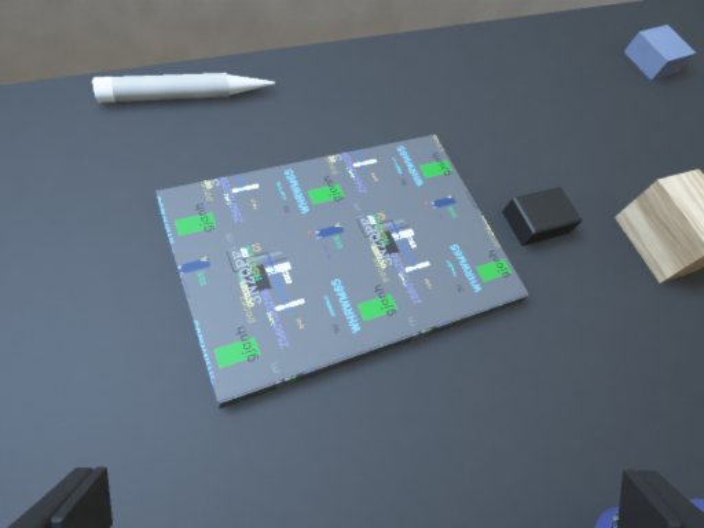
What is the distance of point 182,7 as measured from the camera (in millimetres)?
694

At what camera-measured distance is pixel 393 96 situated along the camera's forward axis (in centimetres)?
46.4

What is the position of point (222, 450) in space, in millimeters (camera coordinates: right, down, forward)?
(-75, 108, 299)

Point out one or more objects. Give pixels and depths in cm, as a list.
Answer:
- block (541, 216): 40.0 cm
- book (330, 261): 35.6 cm
- marker (172, 87): 40.1 cm

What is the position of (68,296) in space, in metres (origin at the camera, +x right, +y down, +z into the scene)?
(-0.178, 0.020, 0.324)

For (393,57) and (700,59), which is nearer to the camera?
(393,57)

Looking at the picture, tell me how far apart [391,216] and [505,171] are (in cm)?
12.9

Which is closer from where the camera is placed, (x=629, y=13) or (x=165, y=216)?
(x=165, y=216)

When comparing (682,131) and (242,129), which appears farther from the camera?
(682,131)

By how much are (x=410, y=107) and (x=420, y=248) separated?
0.507 feet

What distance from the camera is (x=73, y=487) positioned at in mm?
97

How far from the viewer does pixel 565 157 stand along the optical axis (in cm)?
46.9

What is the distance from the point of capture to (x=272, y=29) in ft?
2.57

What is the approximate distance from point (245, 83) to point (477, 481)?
341 mm

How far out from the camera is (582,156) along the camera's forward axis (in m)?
0.47

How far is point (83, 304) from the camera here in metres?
0.32

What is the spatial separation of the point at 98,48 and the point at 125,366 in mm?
561

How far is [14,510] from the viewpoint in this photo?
267 millimetres
